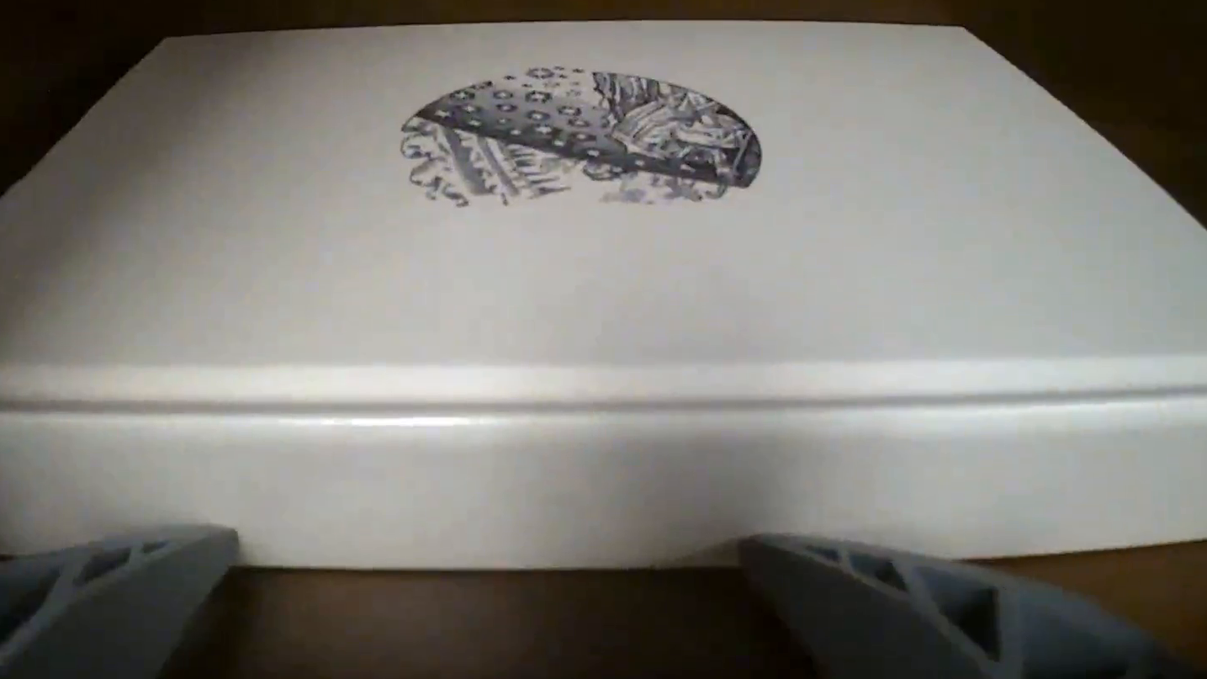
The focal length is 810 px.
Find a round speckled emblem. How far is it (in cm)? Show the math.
Location: (527, 134)
Edges: (402, 137), (753, 131)
Apparent size = √((753 − 402)² + (137 − 131)²) = 351 px
Actual size ≈ 7.2 cm
Distance from the camera = focal length × actual size / apparent size = 810 × 7.2 / 351 = 16.6 cm
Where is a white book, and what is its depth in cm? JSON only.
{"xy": [497, 290], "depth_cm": 12.5}
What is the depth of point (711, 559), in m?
0.120
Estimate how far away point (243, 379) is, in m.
0.109
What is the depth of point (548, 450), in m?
0.105
